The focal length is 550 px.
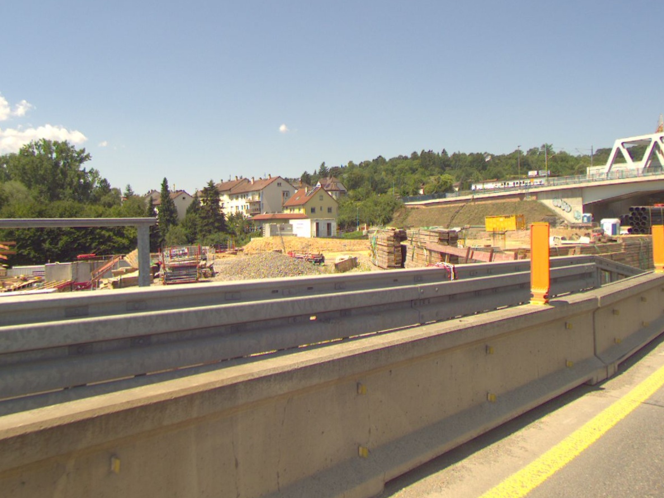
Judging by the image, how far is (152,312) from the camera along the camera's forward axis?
75.6ft

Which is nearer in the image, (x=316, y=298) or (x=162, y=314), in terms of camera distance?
(x=162, y=314)

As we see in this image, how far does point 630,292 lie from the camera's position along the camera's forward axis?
276 inches

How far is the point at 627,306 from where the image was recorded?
6.99 metres

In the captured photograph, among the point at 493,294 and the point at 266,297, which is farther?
the point at 266,297

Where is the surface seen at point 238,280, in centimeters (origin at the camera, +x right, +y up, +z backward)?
(-437, -142, -2560)

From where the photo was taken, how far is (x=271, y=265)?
27.6 metres

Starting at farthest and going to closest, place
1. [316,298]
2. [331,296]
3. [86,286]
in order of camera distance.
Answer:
[86,286], [316,298], [331,296]

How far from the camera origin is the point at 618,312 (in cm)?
664

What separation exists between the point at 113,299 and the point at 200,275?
5.04 metres

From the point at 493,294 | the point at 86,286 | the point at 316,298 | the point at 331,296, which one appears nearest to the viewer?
the point at 493,294

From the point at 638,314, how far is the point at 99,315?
782 inches

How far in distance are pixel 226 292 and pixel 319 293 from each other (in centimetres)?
419

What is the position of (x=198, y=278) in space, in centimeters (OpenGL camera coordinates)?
(-616, -134, -2511)

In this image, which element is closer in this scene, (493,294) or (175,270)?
(493,294)

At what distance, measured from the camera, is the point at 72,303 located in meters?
26.3

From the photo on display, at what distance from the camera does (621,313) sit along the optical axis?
6.73 m

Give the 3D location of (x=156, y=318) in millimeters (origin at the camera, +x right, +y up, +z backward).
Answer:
(-7386, -2843, -22735)

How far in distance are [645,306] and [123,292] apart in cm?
2043

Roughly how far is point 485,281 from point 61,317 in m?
20.6

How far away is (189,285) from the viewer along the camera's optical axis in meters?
24.7

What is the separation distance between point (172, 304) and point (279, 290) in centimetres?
479

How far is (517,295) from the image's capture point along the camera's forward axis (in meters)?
5.98
